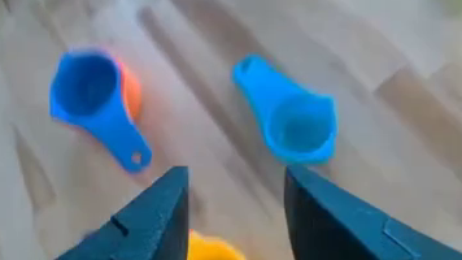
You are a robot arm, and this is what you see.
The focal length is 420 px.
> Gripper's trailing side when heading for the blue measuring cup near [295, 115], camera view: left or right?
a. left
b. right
a
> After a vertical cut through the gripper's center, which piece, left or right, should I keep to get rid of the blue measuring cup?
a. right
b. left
b
